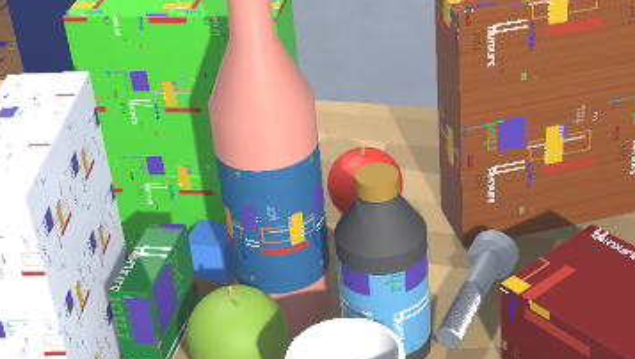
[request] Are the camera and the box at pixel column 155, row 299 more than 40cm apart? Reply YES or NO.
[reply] YES
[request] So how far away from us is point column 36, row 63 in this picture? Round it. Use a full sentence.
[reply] Point column 36, row 63 lies at roughly 234cm from the camera.
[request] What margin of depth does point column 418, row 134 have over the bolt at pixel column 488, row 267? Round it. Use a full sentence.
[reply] The offset in depth of point column 418, row 134 relative to the bolt at pixel column 488, row 267 is 23cm.
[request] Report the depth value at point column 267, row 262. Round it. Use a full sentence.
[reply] The z-distance from the camera to point column 267, row 262 is 83cm.
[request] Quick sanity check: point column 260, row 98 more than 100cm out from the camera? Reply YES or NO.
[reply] NO
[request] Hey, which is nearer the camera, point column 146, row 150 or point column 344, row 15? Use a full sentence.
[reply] Depth-wise, of point column 146, row 150 and point column 344, row 15, the nearer is point column 146, row 150.
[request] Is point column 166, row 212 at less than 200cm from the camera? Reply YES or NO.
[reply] YES
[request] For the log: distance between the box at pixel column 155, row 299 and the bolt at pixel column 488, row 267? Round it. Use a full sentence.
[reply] As the crow flies, the box at pixel column 155, row 299 to the bolt at pixel column 488, row 267 is 26cm.
